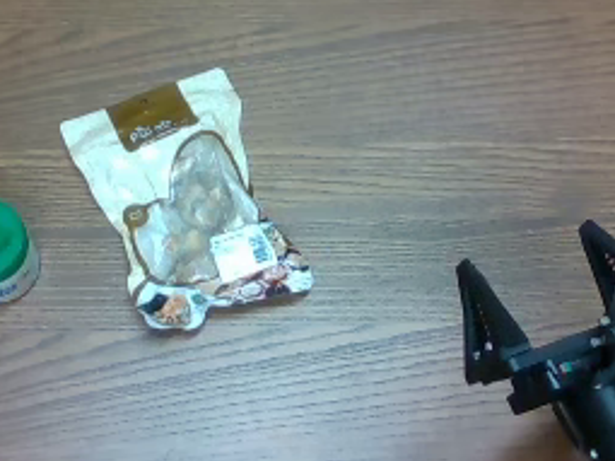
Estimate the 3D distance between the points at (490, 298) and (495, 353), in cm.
4.3
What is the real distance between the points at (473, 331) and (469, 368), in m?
0.024
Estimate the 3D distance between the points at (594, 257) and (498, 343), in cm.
12.8
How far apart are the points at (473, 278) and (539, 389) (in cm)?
8.3
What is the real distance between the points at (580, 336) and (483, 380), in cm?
6.6
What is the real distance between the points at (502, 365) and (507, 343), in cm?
1.4
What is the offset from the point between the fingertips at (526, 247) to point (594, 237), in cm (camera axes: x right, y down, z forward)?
4.7, -0.6, 0.4
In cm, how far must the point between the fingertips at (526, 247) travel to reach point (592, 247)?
4.9
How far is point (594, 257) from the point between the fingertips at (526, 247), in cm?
5.2
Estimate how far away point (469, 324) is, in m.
0.736
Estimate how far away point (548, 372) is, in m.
0.675
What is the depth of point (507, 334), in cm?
68.9
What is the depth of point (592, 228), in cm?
75.5
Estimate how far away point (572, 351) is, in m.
0.683
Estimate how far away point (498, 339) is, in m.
0.686
